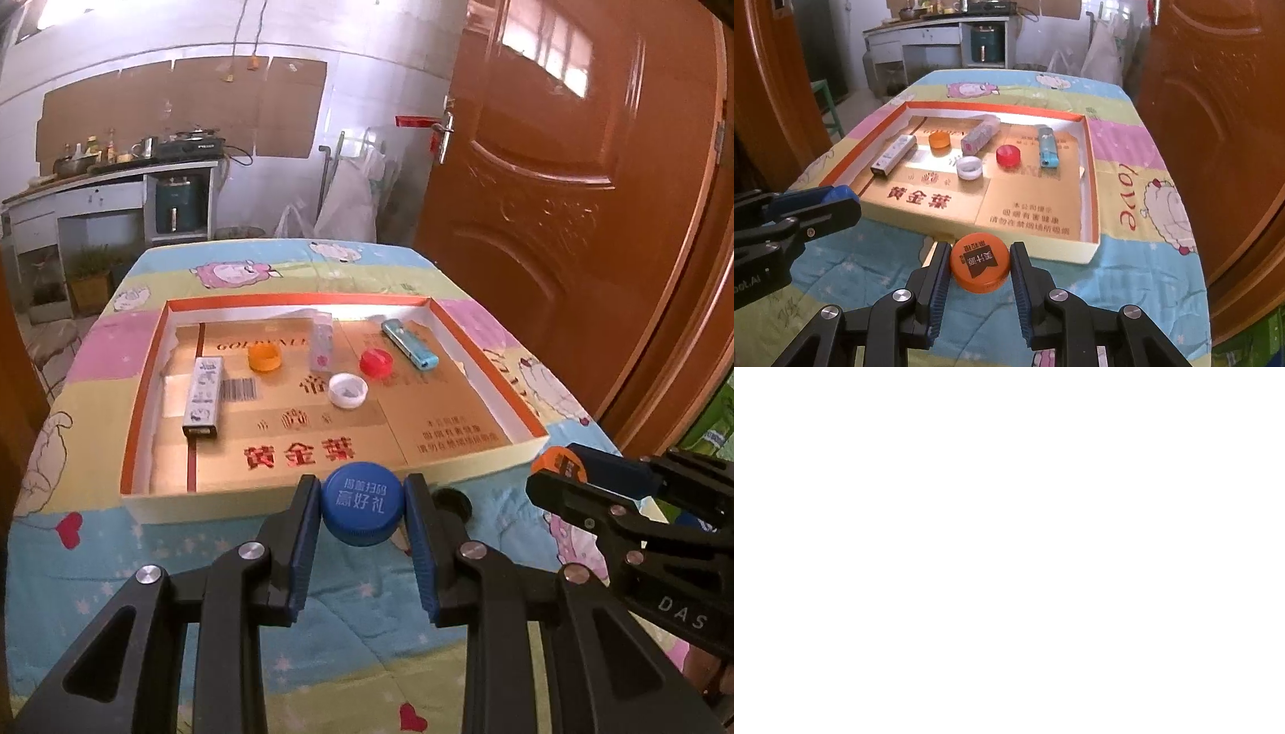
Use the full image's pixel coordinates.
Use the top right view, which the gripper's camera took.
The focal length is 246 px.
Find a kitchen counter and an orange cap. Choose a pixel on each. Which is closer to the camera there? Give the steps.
Kitchen counter: pixel (940, 21), depth ≈ 138.8 cm
Orange cap: pixel (980, 262), depth ≈ 11.2 cm
Comparison: 11.2 < 138.8
Closer: orange cap
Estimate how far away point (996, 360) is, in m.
0.140
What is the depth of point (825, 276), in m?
0.191
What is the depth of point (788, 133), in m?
0.278
